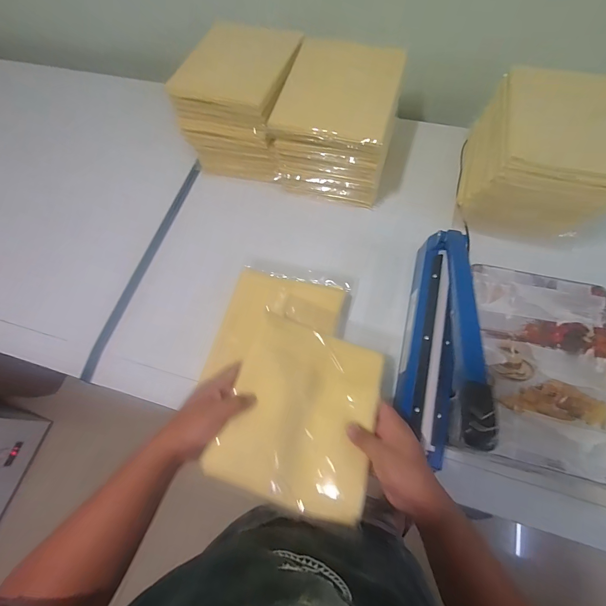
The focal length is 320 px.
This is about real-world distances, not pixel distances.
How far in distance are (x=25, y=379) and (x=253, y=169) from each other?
1.510 metres

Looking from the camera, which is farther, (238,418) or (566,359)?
(566,359)

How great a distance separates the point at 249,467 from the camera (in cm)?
38.9

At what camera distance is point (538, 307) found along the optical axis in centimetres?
51.9

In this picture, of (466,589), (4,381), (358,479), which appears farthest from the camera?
(4,381)

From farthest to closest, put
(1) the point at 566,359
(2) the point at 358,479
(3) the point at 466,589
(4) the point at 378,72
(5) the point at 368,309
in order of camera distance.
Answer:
(4) the point at 378,72 → (5) the point at 368,309 → (1) the point at 566,359 → (2) the point at 358,479 → (3) the point at 466,589

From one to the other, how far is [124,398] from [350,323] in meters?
1.581

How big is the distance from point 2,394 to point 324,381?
1.669m

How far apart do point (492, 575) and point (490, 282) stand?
39.3 centimetres

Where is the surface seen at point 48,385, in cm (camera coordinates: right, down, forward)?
(-120.4, 39.2, 152.3)

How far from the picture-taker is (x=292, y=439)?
16.27 inches

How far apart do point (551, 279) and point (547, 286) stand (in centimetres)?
1.3

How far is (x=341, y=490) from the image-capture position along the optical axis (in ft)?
1.285

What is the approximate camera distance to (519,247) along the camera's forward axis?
0.638m

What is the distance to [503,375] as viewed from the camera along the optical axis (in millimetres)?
476

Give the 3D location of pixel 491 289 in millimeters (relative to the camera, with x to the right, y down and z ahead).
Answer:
(310, -22, 529)

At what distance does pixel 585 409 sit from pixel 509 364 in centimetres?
10.9

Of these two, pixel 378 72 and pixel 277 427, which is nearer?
pixel 277 427

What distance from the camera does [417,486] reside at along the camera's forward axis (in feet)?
1.222

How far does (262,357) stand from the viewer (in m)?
0.450

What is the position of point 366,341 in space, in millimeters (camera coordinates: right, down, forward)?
(119, 72, 603)

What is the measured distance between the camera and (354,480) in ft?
1.296

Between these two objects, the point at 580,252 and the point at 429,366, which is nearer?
the point at 429,366
